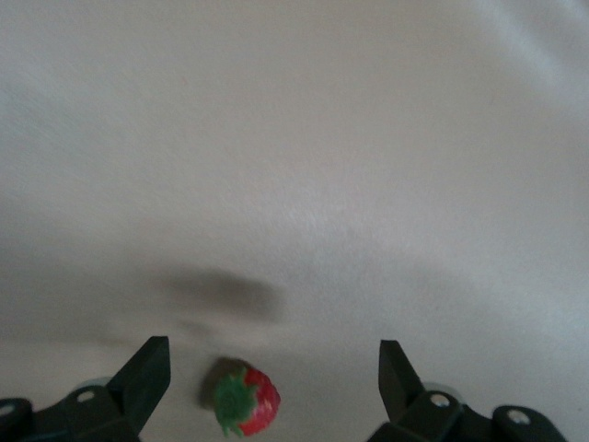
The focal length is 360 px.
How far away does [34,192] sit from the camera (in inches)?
5.94

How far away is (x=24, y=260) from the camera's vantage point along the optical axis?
0.498ft

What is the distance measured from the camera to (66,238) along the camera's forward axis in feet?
0.514

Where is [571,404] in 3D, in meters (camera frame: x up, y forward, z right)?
(-0.150, 0.296, 0.229)

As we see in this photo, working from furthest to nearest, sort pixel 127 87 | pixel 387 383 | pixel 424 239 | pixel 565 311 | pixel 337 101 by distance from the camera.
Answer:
1. pixel 565 311
2. pixel 424 239
3. pixel 337 101
4. pixel 127 87
5. pixel 387 383

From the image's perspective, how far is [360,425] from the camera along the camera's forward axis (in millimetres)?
223

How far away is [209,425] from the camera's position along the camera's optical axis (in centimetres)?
18.8

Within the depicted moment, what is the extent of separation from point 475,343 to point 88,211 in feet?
0.834

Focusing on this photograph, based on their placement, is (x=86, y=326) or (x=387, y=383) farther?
(x=86, y=326)

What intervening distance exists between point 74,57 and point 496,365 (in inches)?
12.52

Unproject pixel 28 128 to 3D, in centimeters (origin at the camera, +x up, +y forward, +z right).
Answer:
(4.0, 14.8, -11.2)

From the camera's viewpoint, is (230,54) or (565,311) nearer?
(230,54)

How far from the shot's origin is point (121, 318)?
0.168 metres

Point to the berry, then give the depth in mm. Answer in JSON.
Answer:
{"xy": [248, 400], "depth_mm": 176}

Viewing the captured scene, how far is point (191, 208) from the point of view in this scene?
0.174 meters

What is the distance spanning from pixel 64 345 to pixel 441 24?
266 millimetres

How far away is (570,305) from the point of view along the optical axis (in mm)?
284

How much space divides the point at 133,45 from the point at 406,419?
179 millimetres
